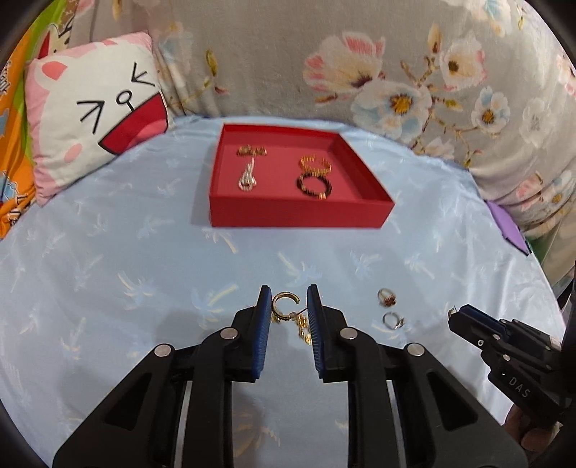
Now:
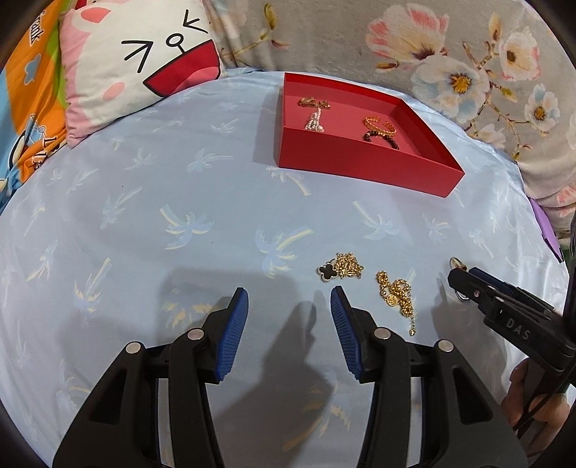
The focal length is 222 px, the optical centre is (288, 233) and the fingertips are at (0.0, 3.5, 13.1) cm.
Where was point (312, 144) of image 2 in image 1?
[238, 207]
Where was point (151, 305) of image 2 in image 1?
[119, 354]
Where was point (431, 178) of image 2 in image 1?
[360, 214]
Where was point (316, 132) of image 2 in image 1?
[243, 194]
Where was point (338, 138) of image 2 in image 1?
[262, 199]
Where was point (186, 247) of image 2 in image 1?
[139, 307]
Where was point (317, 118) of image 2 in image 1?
[250, 171]
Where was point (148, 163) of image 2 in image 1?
[106, 230]
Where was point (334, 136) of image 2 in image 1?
[257, 198]
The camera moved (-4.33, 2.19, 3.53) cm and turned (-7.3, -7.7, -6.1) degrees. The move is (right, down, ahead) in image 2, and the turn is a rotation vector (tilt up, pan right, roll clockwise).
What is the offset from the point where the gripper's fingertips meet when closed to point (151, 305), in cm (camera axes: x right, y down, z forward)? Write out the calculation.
Same point in image 1: (119, 354)
Lens distortion: too large to triangulate
Estimated depth ≈ 12.2 cm
Right of the camera ≈ -9.1 cm
Down from the camera ≈ 4.8 cm
From the fingertips = (right, down, depth) - fingertips = (-9.1, 4.8, 12.2) - (0.0, 3.5, 13.1) = (-9.1, 1.3, -0.9) cm
Would closing now pinch that exact spot? no
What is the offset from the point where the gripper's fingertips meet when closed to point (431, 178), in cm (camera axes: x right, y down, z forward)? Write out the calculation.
Same point in image 1: (360, 214)
Lens distortion: too large to triangulate
Estimated depth ≈ 22.8 cm
Right of the camera ≈ 17.9 cm
Down from the camera ≈ -6.9 cm
From the fingertips = (right, down, depth) - fingertips = (17.9, -6.9, 22.8) - (0.0, 3.5, 13.1) = (17.9, -10.4, 9.7) cm
Would closing now pinch that exact spot? no
